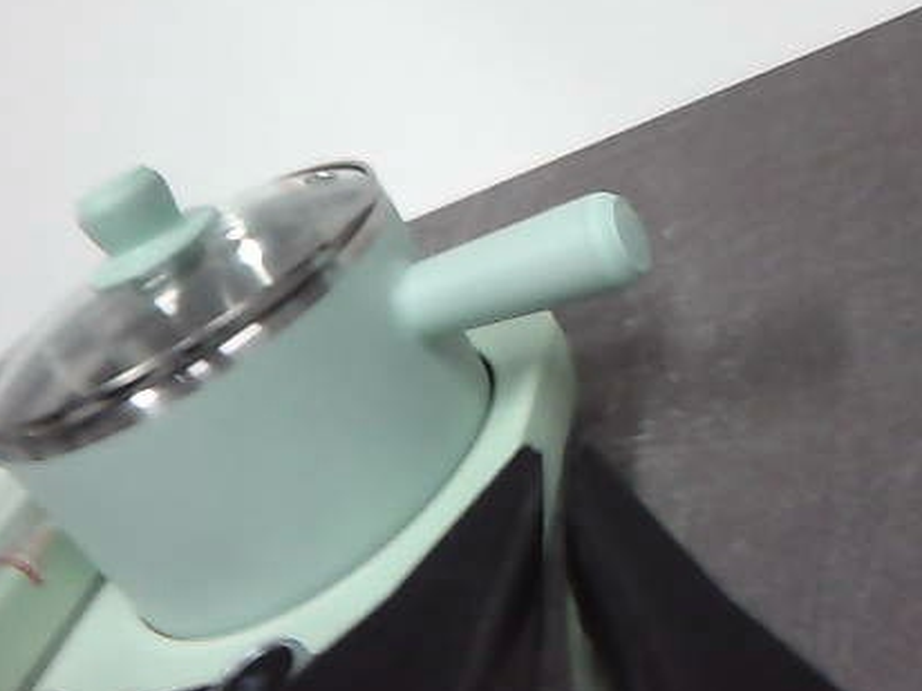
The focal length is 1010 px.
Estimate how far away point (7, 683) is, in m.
0.349
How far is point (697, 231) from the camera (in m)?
0.547
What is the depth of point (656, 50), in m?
0.731
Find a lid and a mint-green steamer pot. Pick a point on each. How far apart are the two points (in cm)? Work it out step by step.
Lid: at (184, 289), depth ≈ 33.1 cm
Mint-green steamer pot: at (258, 390), depth ≈ 30.3 cm
Gap across the image ≈ 4.3 cm
Depth gap = 33.1 − 30.3 = 2.8 cm
Total distance = √(gap across the image² + depth gap²) = √(4.3² + 2.8²) = 5.1 cm
